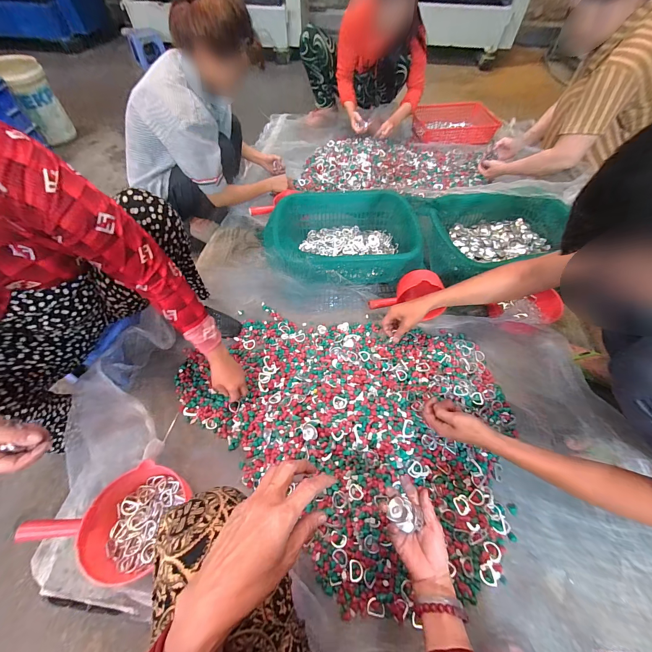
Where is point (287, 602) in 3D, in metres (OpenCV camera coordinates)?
(-0.044, 0.310, 0.317)

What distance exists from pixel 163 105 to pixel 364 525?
1.38 meters

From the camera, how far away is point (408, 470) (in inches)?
25.21

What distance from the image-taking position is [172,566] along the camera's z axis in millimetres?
259

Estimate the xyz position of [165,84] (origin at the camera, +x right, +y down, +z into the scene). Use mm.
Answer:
(-519, -782, 919)

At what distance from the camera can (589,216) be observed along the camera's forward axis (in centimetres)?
33.4

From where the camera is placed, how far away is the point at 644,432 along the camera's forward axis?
441mm

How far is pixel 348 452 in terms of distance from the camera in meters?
0.63

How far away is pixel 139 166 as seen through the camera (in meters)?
1.11

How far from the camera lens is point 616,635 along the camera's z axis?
0.54 meters

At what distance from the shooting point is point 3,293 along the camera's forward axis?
0.51 meters

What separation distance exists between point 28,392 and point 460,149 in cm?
196.5

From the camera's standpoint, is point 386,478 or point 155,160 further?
point 155,160

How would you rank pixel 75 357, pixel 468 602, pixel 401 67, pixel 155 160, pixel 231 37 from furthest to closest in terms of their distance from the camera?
pixel 401 67, pixel 155 160, pixel 231 37, pixel 75 357, pixel 468 602

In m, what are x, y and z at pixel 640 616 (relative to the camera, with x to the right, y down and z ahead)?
(0.607, 0.562, 0.547)

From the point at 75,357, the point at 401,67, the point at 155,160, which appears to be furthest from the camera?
the point at 401,67

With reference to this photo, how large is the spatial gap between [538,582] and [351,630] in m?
0.39

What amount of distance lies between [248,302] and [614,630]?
112.1 cm

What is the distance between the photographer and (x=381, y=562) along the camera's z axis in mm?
580

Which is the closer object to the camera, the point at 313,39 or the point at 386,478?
the point at 386,478

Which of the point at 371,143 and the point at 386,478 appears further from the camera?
the point at 371,143

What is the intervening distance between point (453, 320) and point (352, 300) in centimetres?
32.5

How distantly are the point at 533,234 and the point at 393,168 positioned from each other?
66.4 cm
